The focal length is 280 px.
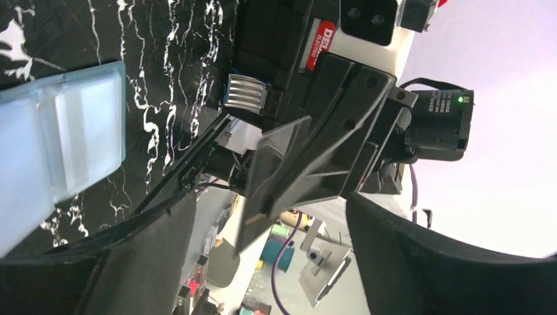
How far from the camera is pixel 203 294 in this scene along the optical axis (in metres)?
1.068

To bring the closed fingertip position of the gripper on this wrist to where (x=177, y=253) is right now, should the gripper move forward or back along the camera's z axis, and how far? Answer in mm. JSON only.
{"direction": "back", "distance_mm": 27}

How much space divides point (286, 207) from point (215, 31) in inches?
11.98

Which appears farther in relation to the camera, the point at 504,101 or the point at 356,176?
the point at 504,101

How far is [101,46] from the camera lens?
218 millimetres

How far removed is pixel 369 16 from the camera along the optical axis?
0.196 metres

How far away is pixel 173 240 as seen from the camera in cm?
11.6

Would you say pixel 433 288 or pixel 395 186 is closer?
pixel 433 288

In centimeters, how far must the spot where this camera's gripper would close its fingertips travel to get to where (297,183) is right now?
3.9

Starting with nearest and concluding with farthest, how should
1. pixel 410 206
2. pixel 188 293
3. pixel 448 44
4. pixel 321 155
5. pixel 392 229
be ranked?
pixel 392 229
pixel 321 155
pixel 410 206
pixel 448 44
pixel 188 293

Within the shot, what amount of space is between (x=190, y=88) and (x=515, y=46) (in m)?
0.596

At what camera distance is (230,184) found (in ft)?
1.769

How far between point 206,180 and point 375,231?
519mm

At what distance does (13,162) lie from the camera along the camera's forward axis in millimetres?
171

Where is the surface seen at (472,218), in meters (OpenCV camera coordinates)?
(0.550, 0.162, 0.776)

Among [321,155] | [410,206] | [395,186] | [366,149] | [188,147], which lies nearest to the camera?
[321,155]

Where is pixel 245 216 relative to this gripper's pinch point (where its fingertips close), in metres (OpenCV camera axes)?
(-0.015, 0.016, 0.024)

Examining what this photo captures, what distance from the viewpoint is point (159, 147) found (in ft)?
1.214

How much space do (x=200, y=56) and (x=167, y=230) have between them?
0.321 m

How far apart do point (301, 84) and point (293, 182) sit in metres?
0.331

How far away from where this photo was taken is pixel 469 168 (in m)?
0.690

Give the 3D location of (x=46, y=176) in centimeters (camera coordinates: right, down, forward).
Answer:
(-16.3, 1.2, 20.1)

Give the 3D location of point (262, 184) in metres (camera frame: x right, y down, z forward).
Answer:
(-0.007, 0.015, 0.178)

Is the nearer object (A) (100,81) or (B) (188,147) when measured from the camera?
(A) (100,81)

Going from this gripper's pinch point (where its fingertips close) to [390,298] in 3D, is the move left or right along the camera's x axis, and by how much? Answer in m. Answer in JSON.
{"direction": "right", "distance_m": 0.041}

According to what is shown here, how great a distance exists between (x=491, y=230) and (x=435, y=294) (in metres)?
0.929

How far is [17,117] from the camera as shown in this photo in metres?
0.165
